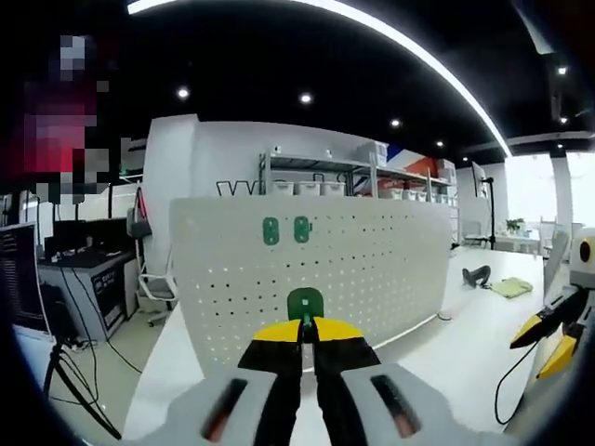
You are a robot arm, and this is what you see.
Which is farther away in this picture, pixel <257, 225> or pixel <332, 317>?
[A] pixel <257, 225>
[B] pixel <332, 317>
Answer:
[B] pixel <332, 317>
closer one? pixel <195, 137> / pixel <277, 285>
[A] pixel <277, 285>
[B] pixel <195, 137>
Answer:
[A] pixel <277, 285>
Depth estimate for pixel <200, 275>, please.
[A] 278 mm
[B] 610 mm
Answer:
[A] 278 mm
